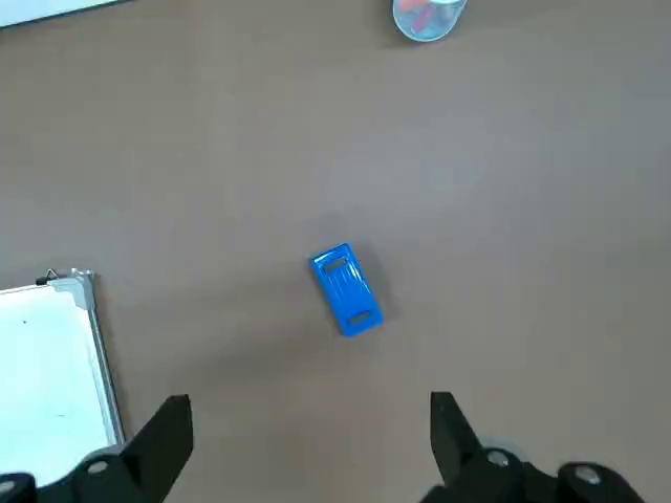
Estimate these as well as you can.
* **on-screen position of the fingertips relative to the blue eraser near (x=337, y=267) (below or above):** below
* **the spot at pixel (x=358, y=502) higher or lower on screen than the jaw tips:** lower
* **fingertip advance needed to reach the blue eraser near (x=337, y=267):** 33.6 cm
